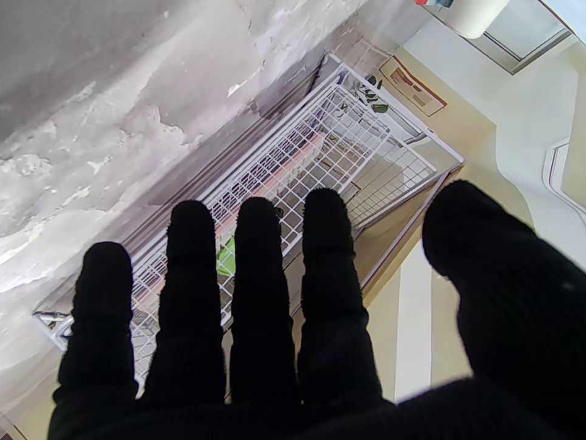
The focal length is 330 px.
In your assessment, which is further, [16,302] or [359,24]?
[359,24]

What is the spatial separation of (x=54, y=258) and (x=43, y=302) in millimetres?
62

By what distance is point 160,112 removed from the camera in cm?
19.3

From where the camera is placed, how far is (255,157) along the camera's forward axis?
32.3 centimetres

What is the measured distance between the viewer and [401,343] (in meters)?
0.560

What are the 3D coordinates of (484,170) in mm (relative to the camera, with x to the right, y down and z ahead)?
(407, -106, 736)

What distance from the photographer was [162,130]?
0.209 metres

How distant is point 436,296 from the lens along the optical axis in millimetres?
609

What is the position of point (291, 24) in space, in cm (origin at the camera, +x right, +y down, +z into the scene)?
(-0.2, -14.5, 24.8)

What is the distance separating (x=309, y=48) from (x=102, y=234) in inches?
9.51

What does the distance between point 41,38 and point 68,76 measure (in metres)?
0.020

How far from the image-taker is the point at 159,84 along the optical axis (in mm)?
174

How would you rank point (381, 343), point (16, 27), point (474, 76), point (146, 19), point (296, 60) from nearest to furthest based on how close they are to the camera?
point (16, 27)
point (146, 19)
point (296, 60)
point (381, 343)
point (474, 76)

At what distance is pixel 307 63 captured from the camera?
0.338 meters

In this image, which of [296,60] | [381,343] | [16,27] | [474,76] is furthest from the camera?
[474,76]

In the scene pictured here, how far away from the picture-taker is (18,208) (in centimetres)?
15.4

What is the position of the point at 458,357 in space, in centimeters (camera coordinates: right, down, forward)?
(27.2, 22.8, 56.4)

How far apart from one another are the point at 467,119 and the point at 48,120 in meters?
0.852

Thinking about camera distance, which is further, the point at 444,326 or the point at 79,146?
the point at 444,326

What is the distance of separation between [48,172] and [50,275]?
11.5 centimetres

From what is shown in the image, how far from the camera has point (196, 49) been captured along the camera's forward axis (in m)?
0.179

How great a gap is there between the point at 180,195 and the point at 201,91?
0.132 m
